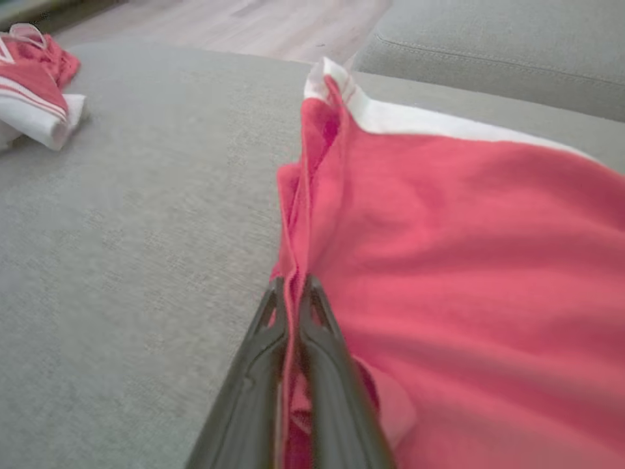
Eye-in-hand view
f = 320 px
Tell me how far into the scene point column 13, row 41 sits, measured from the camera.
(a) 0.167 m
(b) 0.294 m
b

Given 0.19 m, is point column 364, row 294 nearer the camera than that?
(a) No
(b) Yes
b

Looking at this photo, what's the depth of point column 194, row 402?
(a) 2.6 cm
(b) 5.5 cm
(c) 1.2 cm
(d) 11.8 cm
d

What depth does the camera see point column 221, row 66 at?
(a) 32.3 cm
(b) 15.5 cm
a

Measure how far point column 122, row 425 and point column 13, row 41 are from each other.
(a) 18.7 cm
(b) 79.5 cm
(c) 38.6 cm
c

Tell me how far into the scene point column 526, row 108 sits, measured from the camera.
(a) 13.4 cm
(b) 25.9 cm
b

